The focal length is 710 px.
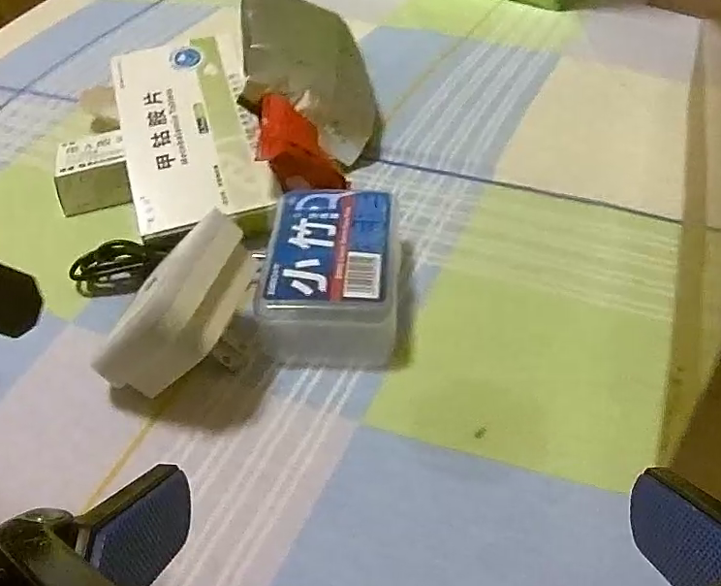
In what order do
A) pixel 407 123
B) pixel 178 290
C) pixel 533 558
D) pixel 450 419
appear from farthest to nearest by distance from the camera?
pixel 407 123 → pixel 450 419 → pixel 178 290 → pixel 533 558

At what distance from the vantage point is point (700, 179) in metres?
0.30

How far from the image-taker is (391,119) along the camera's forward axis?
433mm

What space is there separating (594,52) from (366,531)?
40.5 cm

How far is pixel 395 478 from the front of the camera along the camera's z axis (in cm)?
25.3

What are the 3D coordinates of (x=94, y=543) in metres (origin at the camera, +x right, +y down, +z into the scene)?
(-0.037, 0.034, 0.091)

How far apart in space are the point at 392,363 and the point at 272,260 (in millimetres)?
64

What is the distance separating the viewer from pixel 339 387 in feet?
0.94

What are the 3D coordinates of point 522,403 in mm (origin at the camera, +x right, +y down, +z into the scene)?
(63, 43, 276)

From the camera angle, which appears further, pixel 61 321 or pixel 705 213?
pixel 61 321

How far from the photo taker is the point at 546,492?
0.24m

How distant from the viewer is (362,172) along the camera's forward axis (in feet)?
1.30

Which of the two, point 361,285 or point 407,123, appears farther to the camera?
point 407,123

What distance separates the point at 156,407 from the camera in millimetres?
280

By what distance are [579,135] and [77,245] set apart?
0.29 metres

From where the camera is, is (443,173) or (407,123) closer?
(443,173)

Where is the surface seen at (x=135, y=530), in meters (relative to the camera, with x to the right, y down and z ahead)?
(-0.034, 0.035, 0.102)

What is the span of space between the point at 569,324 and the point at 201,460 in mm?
163

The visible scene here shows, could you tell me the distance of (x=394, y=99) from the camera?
45.1 centimetres

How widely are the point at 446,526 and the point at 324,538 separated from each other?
42 millimetres

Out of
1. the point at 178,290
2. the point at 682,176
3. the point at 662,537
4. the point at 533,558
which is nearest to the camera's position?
the point at 662,537

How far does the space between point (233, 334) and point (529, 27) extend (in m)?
0.37

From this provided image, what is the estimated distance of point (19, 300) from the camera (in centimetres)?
19.6
